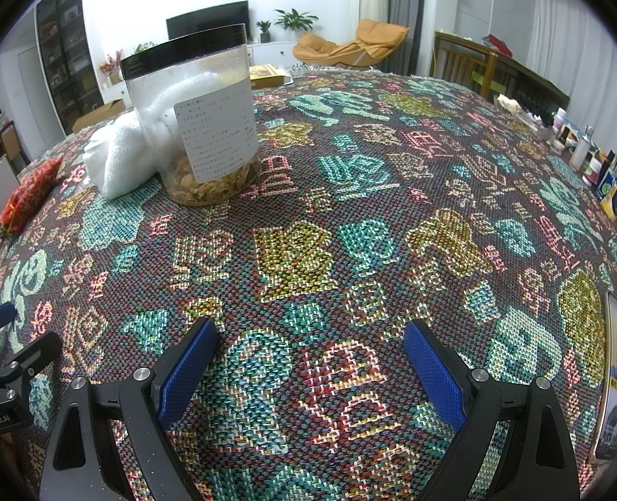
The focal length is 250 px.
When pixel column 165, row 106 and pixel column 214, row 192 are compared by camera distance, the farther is pixel column 214, row 192.
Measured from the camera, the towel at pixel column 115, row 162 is 15 cm away.
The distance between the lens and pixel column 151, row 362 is 10 cm.
